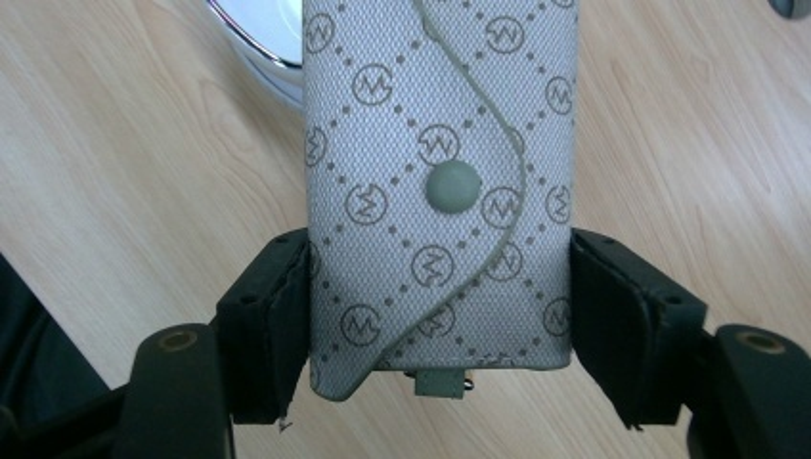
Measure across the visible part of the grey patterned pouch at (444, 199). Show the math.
Actual size ~ 5.5 cm
Endpoints: (308, 199), (570, 199)
Apparent size = 570 - 308 = 262 px
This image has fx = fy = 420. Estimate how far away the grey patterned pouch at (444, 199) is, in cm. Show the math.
Depth = focal length * actual size / apparent size = 420 * 5.5 / 262 = 8.8 cm
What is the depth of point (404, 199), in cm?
8.4
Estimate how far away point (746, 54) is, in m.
0.295
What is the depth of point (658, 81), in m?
0.281
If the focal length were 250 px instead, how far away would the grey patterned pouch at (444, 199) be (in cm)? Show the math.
Depth = focal length * actual size / apparent size = 250 * 5.5 / 262 = 5.2 cm
